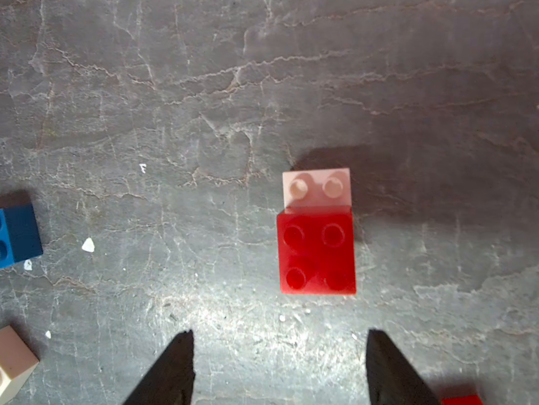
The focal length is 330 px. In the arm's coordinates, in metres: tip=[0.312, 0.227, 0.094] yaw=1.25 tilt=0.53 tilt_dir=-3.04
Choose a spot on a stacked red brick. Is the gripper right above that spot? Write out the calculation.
Stacked red brick: at (316, 252)
Spot straight below the gripper: (301, 300)
Error right in the image ≈ 0.006 m
Error up in the image ≈ 0.019 m
Image right, in the arm's axes = (cos(yaw), sin(yaw)) = (cos(1.25), sin(1.25)) = (0.315, 0.949)
Image up, in the arm's axes = (-sin(yaw), cos(yaw)) = (-0.949, 0.315)
Move = error right × image right + error up × image up = 0.006 × (0.315, 0.949) + 0.019 × (-0.949, 0.315) = (-0.016, 0.012) m
New position = tip + move = (0.312, 0.227) + (-0.016, 0.012) = (0.296, 0.239) m
Distance to move = √((-0.016)² + 0.012²) = 0.02000 m
Lined up (within 0.02 m)? 0.02000 ≥ 0.02, so no
